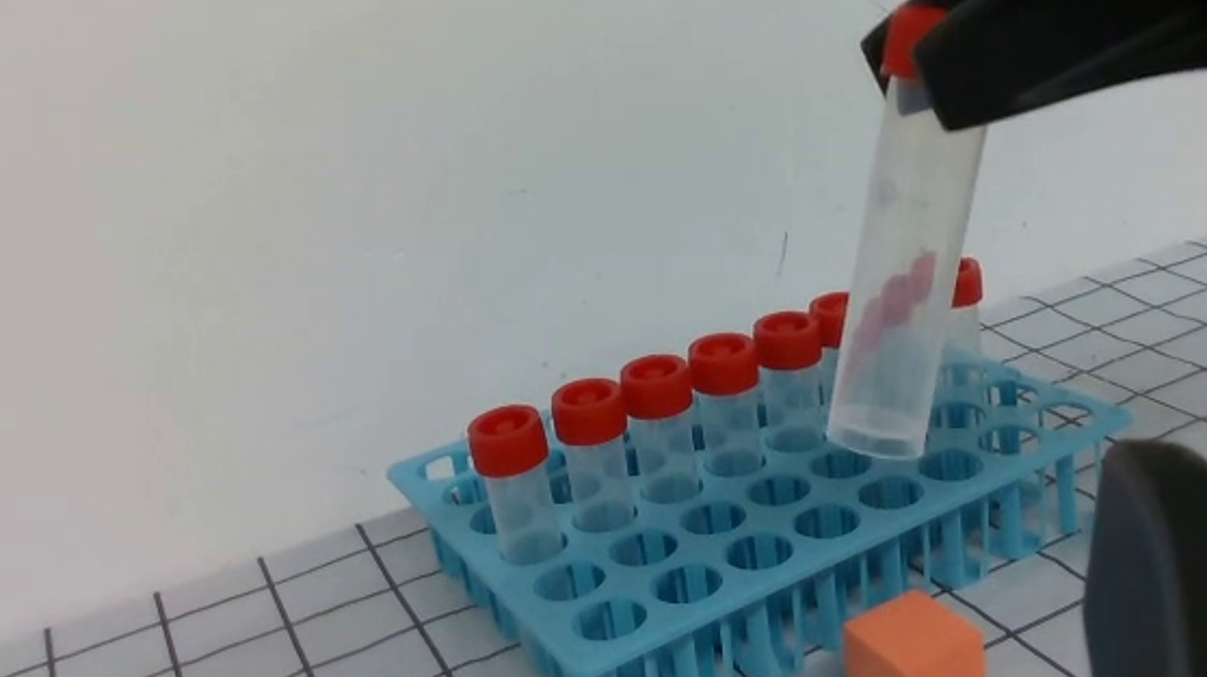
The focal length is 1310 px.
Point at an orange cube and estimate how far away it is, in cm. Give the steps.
Pixel: (913, 652)
Edges: (844, 647), (983, 647)
Span in the image = 983 - 844 = 139 px
Actual span: about 4.8 cm
Distance from the camera = focal length * actual span / span in the image = 1310 * 4.8 / 139 = 45.2 cm
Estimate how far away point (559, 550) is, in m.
0.525
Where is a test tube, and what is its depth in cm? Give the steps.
Pixel: (509, 450)
Edges: (496, 408), (543, 559)
Span in the image = sqrt((543 - 496)^2 + (559 - 408)^2) = 158 px
Actual span: about 6.2 cm
Distance from the camera = focal length * actual span / span in the image = 1310 * 6.2 / 158 = 51.4 cm
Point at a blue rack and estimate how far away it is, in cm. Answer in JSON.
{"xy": [745, 574], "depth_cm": 49.3}
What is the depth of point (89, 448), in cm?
61.6
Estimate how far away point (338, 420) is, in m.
0.673
